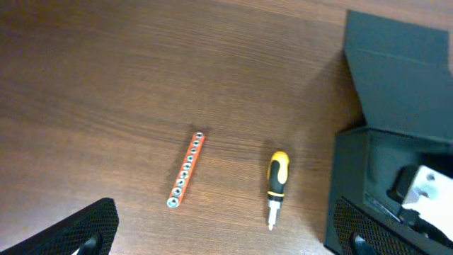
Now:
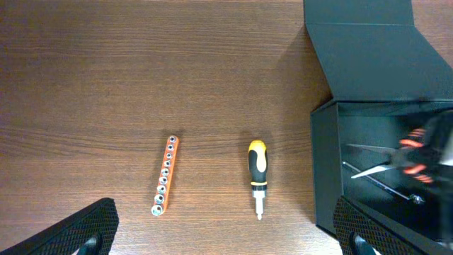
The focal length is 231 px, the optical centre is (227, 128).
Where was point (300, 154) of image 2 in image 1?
[319, 172]
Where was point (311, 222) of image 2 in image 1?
[318, 241]
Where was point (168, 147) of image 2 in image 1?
[193, 142]
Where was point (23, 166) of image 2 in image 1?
[47, 134]
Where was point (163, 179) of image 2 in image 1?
[184, 173]
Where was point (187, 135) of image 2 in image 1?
[213, 134]
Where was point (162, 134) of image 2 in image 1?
[189, 129]
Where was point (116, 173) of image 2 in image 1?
[137, 159]
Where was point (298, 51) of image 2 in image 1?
[332, 72]
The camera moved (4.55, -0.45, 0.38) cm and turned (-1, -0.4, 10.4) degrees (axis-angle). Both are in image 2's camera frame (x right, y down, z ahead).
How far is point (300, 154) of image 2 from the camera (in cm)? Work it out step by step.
Match in image 1: (319, 172)
Lens distortion: small
Without the rotation = (319, 172) rotated by (1, 0.4, -10.4) degrees = (327, 151)
Shift in x = 327 − 300 = 27 px
Pixels from centre = 327 − 227 = 100 px
Depth = (focal length × move right − pixels from centre × move ahead) / shift = (231 × 4.55 − 100 × 0.38) / 27 = (1051.05 − 38) / 27 = 1013.05 / 27 = 37.5 cm
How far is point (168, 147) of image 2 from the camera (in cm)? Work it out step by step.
Match in image 1: (193, 142)
Lens distortion: small
Without the rotation = (193, 142) rotated by (1, 0.4, -10.4) degrees = (197, 144)
Shift in x = 197 − 168 = 29 px
Pixels from centre = 197 − 227 = -30 px
Depth = (focal length × move right − pixels from centre × move ahead) / shift = (231 × 4.55 − (-30) × 0.38) / 29 = (1051.05 − (-11.4)) / 29 = 1062.45 / 29 = 36.6 cm
